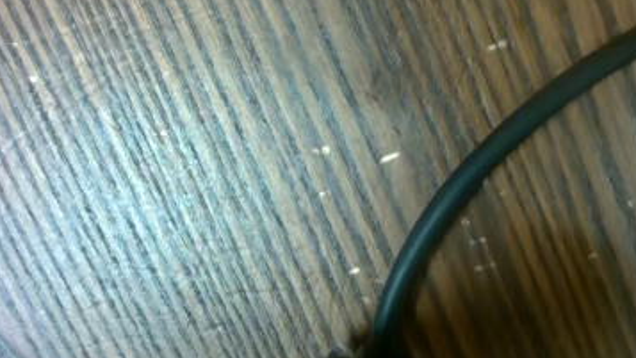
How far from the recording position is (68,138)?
104mm

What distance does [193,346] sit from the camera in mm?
106

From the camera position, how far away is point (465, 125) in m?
0.085

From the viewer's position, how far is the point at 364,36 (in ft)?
0.283

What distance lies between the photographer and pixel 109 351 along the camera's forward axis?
111 mm

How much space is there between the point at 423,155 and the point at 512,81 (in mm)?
17

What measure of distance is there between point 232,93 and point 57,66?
0.031m

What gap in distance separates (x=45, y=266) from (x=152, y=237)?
0.023 meters

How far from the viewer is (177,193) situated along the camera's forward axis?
0.329 ft

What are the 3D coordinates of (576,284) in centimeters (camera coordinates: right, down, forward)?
(4.0, 1.6, 8.5)

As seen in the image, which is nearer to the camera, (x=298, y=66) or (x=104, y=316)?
(x=298, y=66)

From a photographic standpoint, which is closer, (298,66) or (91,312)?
(298,66)

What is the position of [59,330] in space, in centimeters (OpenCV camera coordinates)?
(-4.7, 2.8, 11.3)

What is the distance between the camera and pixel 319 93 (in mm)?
90

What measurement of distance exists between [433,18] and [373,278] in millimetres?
42

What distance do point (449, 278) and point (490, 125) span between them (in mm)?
25

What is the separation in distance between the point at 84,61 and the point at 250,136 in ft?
0.101

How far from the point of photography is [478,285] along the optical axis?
3.53 inches

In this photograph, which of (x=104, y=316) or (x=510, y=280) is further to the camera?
(x=104, y=316)

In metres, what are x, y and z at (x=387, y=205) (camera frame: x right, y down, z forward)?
(0.011, 0.004, 0.091)

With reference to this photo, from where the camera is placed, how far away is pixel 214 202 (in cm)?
9.9
